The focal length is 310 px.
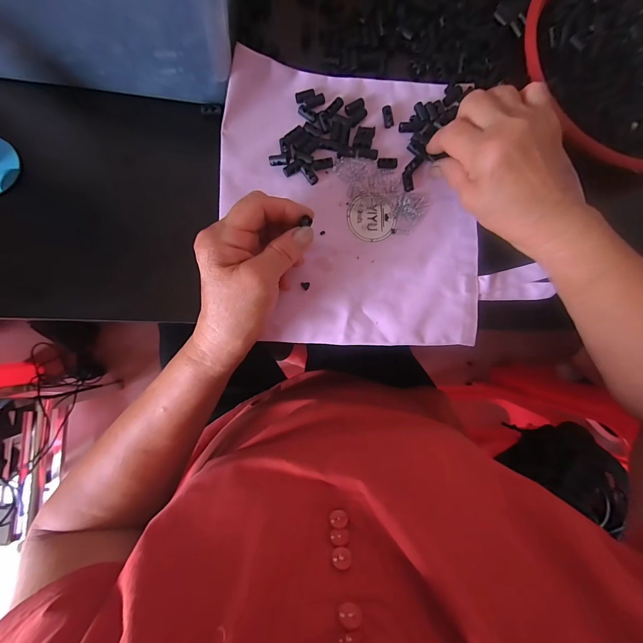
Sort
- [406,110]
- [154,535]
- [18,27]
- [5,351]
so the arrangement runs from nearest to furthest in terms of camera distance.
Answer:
1. [154,535]
2. [18,27]
3. [406,110]
4. [5,351]

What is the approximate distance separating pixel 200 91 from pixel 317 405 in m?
0.31

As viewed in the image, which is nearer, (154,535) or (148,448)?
(154,535)

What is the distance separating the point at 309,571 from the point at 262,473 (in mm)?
71

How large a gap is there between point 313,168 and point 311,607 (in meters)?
0.32

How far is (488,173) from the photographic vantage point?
0.23 meters

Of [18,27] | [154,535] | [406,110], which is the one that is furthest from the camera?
[406,110]

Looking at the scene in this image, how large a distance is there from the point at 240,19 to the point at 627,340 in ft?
1.46

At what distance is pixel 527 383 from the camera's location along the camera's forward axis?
947 millimetres

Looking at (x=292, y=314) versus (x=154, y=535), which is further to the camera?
(x=292, y=314)

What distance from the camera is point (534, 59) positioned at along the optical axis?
0.30 meters

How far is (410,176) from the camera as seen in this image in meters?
0.30

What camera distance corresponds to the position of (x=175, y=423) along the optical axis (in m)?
0.25

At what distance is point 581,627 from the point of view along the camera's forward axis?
0.15 meters

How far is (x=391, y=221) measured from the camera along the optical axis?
11.91 inches

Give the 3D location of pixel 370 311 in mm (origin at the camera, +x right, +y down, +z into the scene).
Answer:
(47, -10, 296)

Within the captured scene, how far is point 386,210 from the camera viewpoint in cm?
30.2

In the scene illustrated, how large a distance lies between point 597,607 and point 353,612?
119mm

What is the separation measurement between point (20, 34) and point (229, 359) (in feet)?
0.94

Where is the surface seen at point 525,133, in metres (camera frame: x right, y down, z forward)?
(0.148, -0.136, 0.225)

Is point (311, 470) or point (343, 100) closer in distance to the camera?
point (311, 470)

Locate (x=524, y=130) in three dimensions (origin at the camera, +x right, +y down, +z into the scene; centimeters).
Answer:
(14.6, -13.8, 22.4)

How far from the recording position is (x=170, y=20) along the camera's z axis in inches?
8.17
